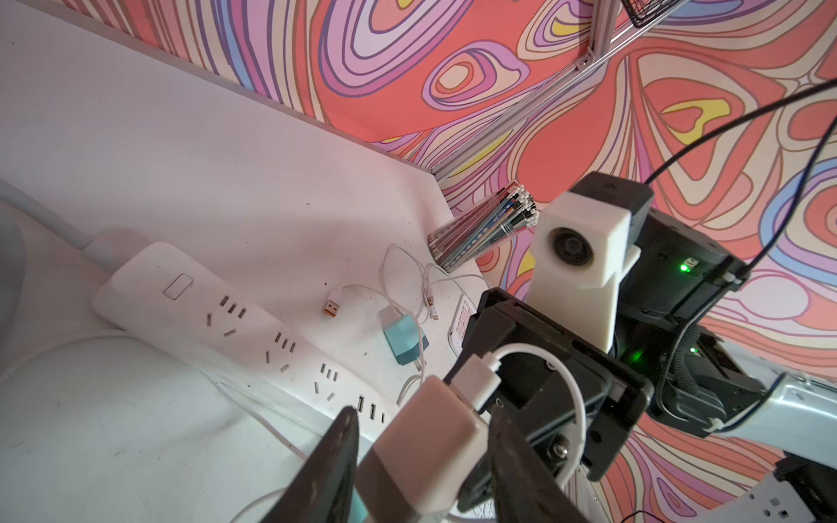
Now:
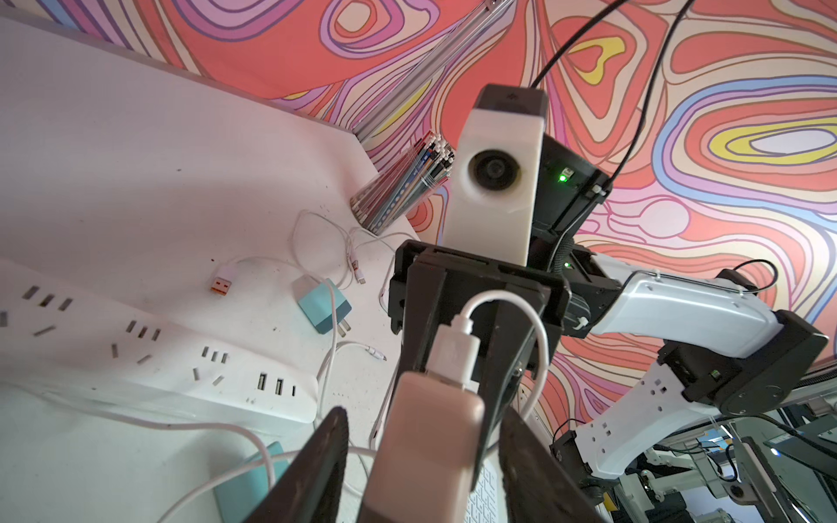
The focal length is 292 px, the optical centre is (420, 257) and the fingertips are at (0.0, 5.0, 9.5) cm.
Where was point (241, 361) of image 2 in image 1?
[346, 381]
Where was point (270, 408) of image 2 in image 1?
[365, 431]
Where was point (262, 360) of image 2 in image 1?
[360, 383]
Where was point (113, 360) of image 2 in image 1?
[266, 365]
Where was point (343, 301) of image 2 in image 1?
[423, 336]
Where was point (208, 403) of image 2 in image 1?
[322, 416]
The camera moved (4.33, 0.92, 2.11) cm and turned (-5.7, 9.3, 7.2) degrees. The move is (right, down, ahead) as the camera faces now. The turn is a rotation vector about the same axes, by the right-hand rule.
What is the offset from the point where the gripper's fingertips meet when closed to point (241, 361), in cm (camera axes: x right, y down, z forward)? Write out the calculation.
Match in image 1: (346, 381)
Lens distortion: small
Without the rotation = (346, 381) rotated by (5.7, -9.3, -7.2) degrees = (312, 365)
Disparity in x = 312 − 241 = 71 px
Pixels from centre = 312 − 420 = -108 px
Depth = (focal length × move right − pixels from centre × move ahead) ÷ disparity = (292 × 4.33 − (-108) × 2.11) ÷ 71 = (1264.36 − (-227.88)) ÷ 71 = 1492.24 ÷ 71 = 21.0 cm
Right of the camera ≈ -12.9 cm
Down from the camera ≈ 7.0 cm
From the fingertips = (right, down, depth) − fingertips = (-12.9, 7.0, 21.0) − (0.0, 5.0, 9.5) = (-12.9, 2.0, 11.5) cm
Between the fingers? no
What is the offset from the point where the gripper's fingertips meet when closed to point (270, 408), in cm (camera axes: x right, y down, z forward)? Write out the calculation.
Match in image 1: (365, 431)
Lens distortion: small
Without the rotation = (365, 431) rotated by (5.7, -9.3, -7.2) degrees = (339, 408)
Disparity in x = 339 − 270 = 69 px
Pixels from centre = 339 − 420 = -81 px
Depth = (focal length × move right − pixels from centre × move ahead) ÷ disparity = (292 × 4.33 − (-81) × 2.11) ÷ 69 = (1264.36 − (-170.91)) ÷ 69 = 1435.27 ÷ 69 = 20.8 cm
Right of the camera ≈ -10.7 cm
Down from the camera ≈ 10.0 cm
From the fingertips = (right, down, depth) − fingertips = (-10.7, 10.0, 20.8) − (0.0, 5.0, 9.5) = (-10.7, 5.0, 11.3) cm
Between the fingers? no
